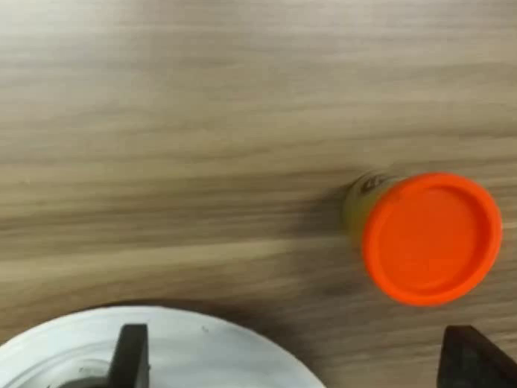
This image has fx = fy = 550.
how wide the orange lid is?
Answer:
approx. 5.2 cm
